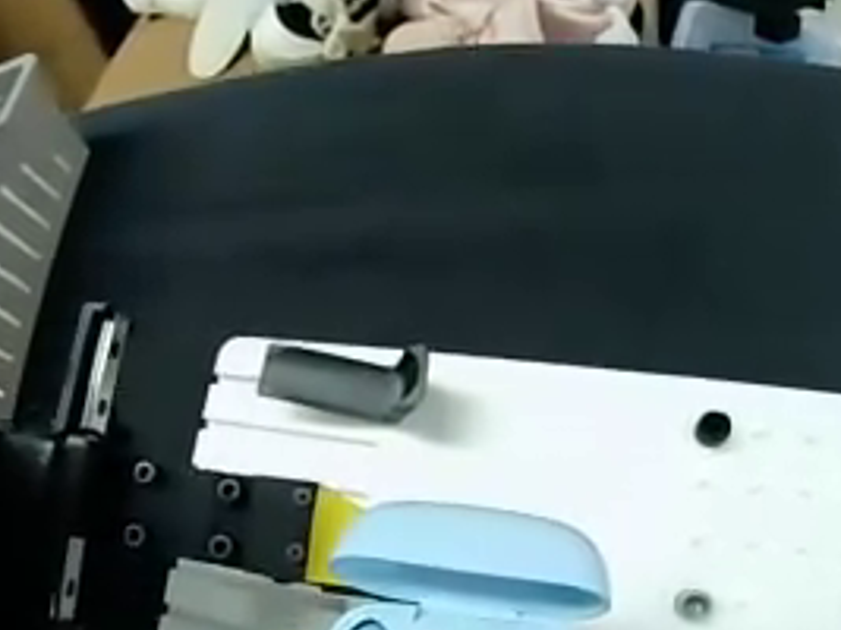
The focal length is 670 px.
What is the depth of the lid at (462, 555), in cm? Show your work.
Physical span ≈ 4.3 cm
Edge pixels: (337, 542), (606, 571)
Apparent span = √((606 - 337)² + (571 - 542)²) = 271 px
Depth = focal length × physical span / apparent span = 670 × 4.3 / 271 = 10.6 cm
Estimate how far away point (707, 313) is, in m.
0.231
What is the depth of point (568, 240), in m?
0.257
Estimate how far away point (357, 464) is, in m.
0.249
